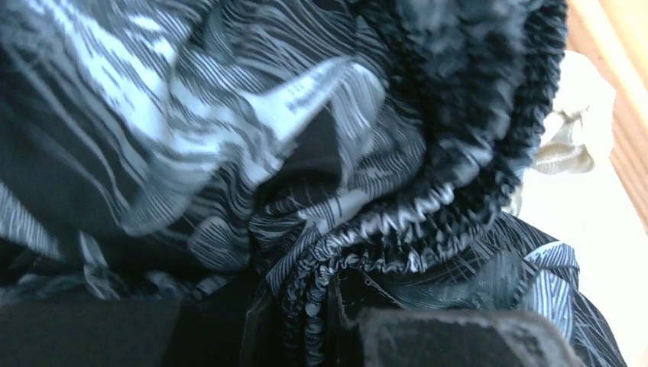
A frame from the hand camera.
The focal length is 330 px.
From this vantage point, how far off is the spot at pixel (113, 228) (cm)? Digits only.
10.7
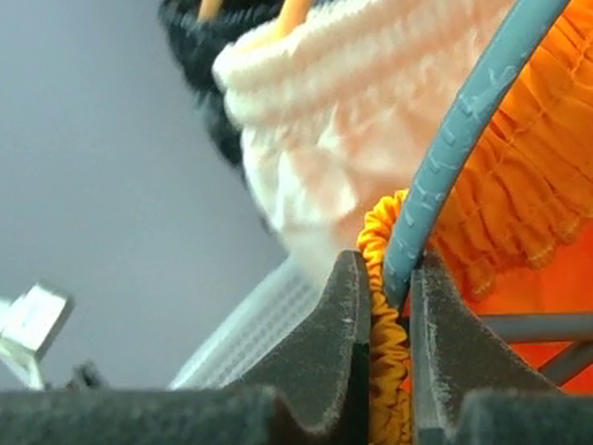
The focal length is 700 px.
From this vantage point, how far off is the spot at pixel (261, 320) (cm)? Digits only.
71.3
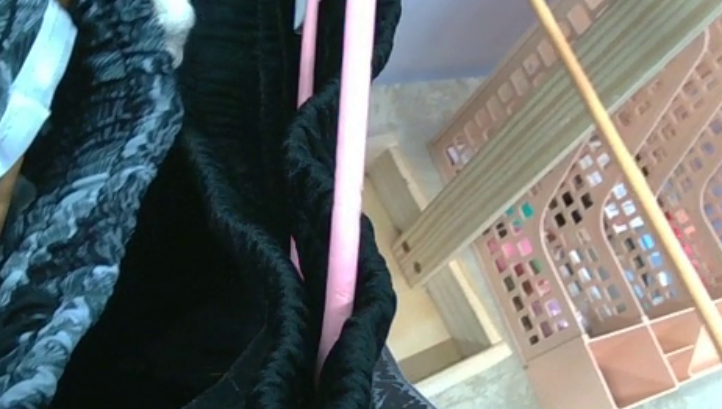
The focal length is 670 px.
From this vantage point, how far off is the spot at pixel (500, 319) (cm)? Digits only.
66.0
